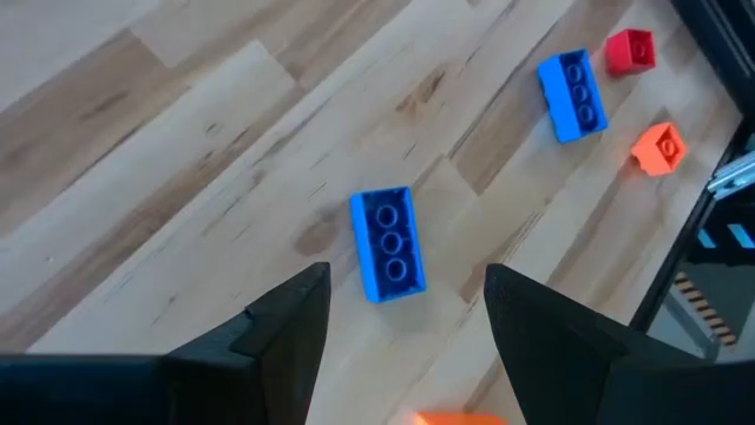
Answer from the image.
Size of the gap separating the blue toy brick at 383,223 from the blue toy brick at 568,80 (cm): 14.6
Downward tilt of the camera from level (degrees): 69
